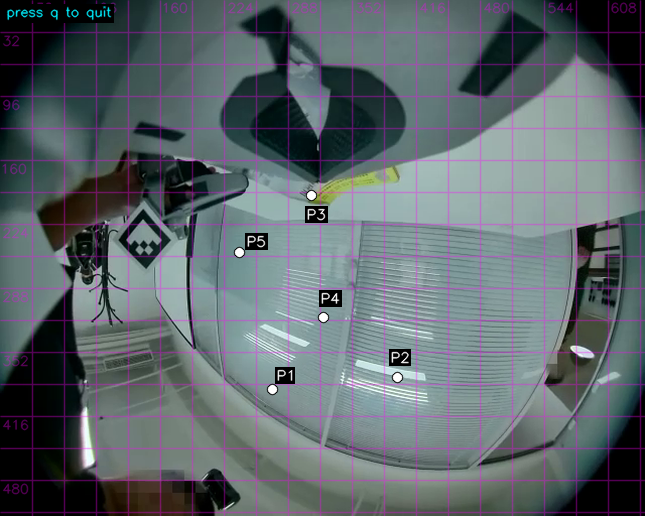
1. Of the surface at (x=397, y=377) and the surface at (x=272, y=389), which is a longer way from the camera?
Farther: the surface at (x=272, y=389)
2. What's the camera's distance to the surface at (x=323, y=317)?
68.1cm from the camera.
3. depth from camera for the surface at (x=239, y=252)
Looks like 94.8cm.
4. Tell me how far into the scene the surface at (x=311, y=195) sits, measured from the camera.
28.1cm or so.
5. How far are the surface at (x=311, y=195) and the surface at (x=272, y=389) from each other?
The distance is about 118.8cm.
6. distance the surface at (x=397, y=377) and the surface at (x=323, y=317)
They're about 43.7cm apart.
